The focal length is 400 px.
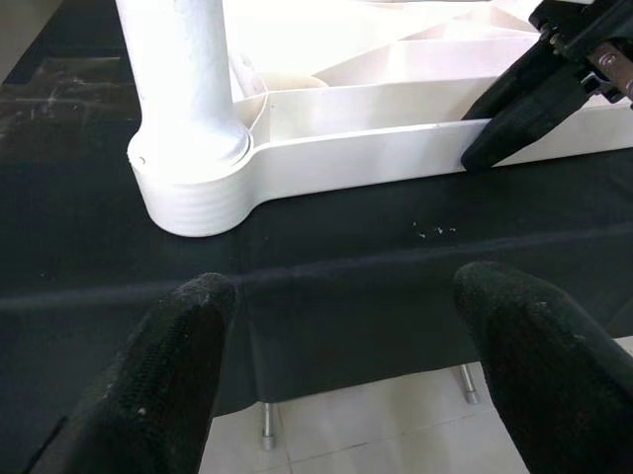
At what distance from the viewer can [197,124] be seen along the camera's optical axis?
189 mm

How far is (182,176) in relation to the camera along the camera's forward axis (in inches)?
7.58

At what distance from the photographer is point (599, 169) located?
10.93 inches

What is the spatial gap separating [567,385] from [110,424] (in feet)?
0.227

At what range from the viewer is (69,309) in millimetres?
189

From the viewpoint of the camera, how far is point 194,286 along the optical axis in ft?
0.287

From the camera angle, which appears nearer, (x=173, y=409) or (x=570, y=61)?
(x=173, y=409)

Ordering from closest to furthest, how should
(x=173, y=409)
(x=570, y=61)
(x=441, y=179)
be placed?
(x=173, y=409) < (x=570, y=61) < (x=441, y=179)

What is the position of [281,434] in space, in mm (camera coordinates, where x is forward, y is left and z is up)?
(801, 76, -399)

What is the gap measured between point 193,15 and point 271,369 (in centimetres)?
19.2

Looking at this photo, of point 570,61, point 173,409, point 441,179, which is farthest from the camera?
point 441,179

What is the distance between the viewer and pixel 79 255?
7.96 inches

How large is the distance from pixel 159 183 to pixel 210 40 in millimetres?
70

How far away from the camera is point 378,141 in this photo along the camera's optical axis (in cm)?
22.5

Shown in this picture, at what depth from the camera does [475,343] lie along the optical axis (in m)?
0.092

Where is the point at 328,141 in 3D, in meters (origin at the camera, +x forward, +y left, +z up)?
(0.215, -0.005, 0.052)

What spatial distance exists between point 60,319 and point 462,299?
18.6cm

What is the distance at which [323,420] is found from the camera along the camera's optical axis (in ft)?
2.696

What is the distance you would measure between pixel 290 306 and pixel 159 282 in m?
0.067

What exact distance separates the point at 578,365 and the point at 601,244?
216 millimetres

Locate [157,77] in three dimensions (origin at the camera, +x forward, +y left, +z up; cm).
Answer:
(16.8, 6.8, 6.8)

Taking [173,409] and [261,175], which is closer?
[173,409]

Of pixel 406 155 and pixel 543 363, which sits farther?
pixel 406 155
